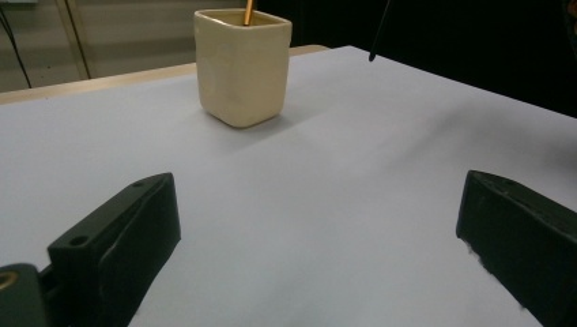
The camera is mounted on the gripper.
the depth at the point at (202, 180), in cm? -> Around 25.7cm
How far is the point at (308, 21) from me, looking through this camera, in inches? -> Around 56.7in
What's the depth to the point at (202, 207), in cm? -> Around 23.1cm
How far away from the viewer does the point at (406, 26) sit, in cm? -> Around 102.4cm
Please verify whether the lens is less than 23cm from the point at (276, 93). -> No
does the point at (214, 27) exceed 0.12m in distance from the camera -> Yes
